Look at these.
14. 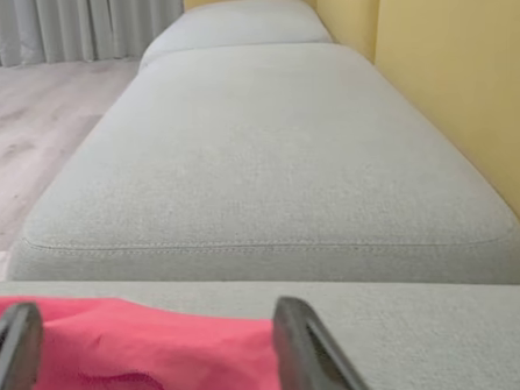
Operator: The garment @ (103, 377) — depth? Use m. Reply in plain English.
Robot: I'd say 0.272 m.
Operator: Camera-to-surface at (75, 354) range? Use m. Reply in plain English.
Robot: That's 0.265 m.
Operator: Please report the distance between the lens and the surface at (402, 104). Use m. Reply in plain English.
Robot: Roughly 1.008 m.
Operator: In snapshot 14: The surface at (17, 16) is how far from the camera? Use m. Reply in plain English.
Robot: It's about 3.561 m away.
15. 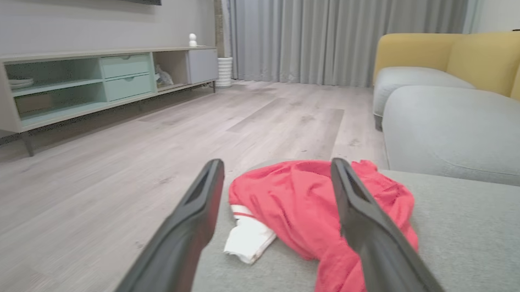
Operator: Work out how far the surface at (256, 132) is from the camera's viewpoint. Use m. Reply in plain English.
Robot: The depth is 1.830 m.
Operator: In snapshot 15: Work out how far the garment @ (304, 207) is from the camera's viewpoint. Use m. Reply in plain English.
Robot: Looks like 0.284 m.
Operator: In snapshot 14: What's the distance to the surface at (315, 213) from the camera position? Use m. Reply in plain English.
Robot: The depth is 0.620 m.
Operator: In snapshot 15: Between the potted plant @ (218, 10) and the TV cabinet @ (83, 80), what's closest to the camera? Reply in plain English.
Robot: That would be the TV cabinet.
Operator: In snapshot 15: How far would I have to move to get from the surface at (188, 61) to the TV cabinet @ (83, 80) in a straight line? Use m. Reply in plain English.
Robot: 1.001 m or so.
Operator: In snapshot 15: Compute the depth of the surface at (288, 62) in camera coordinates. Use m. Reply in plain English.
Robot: Estimated at 3.786 m.
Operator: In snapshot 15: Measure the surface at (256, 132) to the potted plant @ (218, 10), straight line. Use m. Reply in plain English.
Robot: It comes to 2.030 m.
